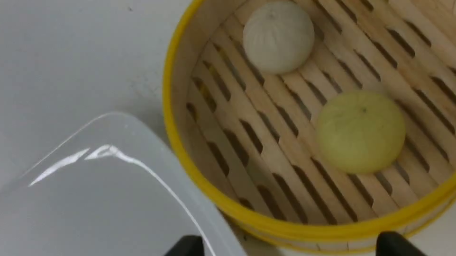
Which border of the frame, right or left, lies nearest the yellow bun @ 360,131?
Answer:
right
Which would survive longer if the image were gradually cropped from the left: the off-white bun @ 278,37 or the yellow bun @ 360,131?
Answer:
the yellow bun
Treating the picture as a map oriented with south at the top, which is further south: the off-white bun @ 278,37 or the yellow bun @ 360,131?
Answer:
the off-white bun
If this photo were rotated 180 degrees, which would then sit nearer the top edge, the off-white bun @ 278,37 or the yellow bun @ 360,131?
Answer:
the yellow bun
